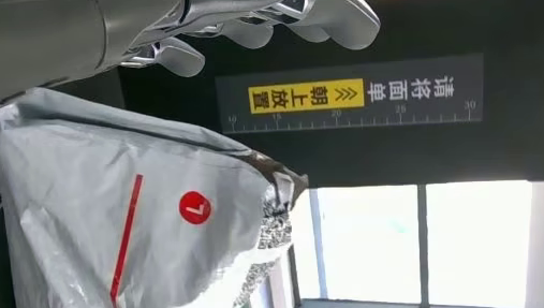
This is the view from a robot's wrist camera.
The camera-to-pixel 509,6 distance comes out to 12.0 inches.
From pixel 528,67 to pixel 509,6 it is 1.6 inches.
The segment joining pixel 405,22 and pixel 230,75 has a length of 5.3 inches.
